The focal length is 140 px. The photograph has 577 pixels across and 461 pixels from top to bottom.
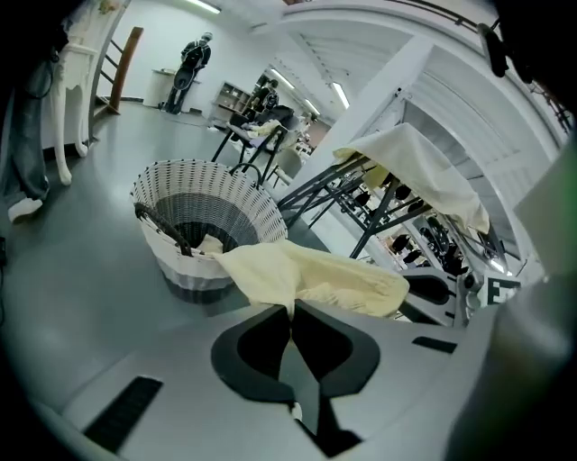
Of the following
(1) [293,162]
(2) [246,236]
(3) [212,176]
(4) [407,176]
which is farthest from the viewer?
(1) [293,162]

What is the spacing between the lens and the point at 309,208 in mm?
1009

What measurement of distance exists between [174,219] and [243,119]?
0.909 metres

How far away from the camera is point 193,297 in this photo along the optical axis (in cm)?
43.6

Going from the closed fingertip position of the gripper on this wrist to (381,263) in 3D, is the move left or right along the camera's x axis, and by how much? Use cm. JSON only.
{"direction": "right", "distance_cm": 81.9}

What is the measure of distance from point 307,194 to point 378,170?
0.413m

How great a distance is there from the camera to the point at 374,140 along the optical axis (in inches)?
12.75

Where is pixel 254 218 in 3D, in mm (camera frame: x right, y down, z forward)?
(-125, -53, 500)

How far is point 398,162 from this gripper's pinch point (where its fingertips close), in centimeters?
45.8

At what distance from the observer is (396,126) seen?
0.289 metres

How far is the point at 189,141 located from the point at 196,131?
568mm

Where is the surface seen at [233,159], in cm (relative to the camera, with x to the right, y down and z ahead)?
(-66.1, -89.3, 148.9)

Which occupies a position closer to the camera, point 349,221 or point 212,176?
point 212,176

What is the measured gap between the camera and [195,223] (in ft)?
1.729

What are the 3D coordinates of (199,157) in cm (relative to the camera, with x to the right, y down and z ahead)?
(-87.8, -75.3, 111.4)

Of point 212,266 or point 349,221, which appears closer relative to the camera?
point 212,266

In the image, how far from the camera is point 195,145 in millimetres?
1233

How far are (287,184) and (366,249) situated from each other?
1.166 meters

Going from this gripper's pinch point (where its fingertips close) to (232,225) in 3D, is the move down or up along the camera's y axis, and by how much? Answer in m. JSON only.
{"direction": "up", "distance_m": 0.083}

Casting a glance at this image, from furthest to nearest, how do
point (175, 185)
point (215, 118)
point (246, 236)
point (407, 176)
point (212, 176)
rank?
1. point (215, 118)
2. point (246, 236)
3. point (212, 176)
4. point (175, 185)
5. point (407, 176)

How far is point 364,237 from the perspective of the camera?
0.457m

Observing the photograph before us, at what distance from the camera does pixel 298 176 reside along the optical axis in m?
1.244

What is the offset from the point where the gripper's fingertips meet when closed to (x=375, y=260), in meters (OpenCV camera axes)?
(0.764, 0.197, 0.957)

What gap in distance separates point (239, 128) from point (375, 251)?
151.8cm

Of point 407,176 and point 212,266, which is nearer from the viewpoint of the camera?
point 212,266

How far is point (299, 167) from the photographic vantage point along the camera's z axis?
4.440ft

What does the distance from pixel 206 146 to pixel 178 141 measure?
0.335 meters
